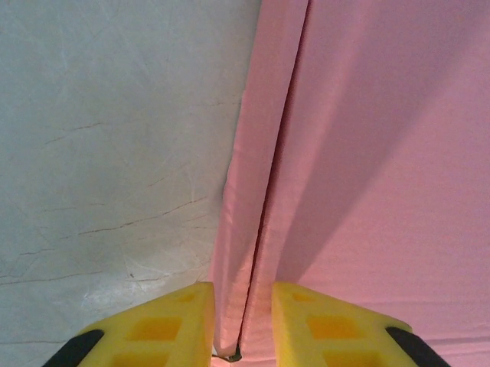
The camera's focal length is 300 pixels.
Query: Would moving the gripper 9 centimetres in its pointing direction leave it still before the paper box at (383, 153)?
Result: Nope
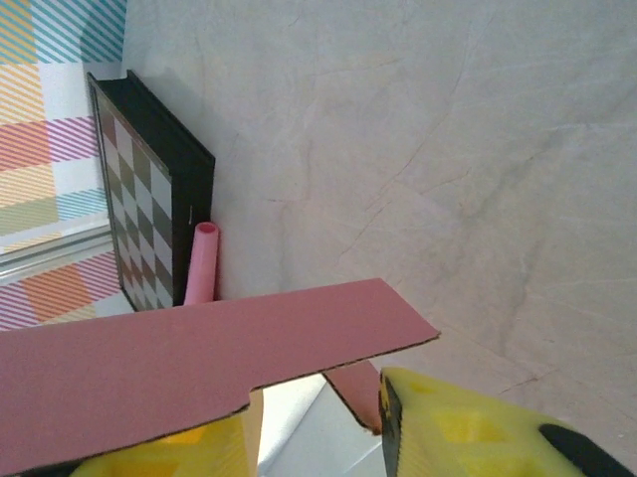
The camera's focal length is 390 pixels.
Query: Would moving the gripper 71 centimetres in its pointing direction leave it still before the checkerboard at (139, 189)?
Result: Nope
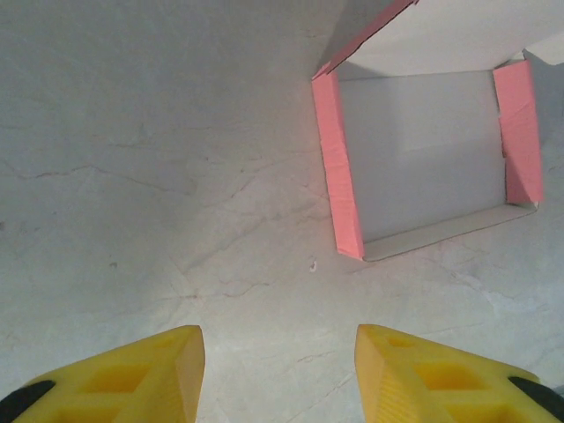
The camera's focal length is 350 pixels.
Query: Would moving the gripper 30 centimetres in its pointing direction leave it still before the salmon-pink paper box at (339, 168)?
Result: Nope
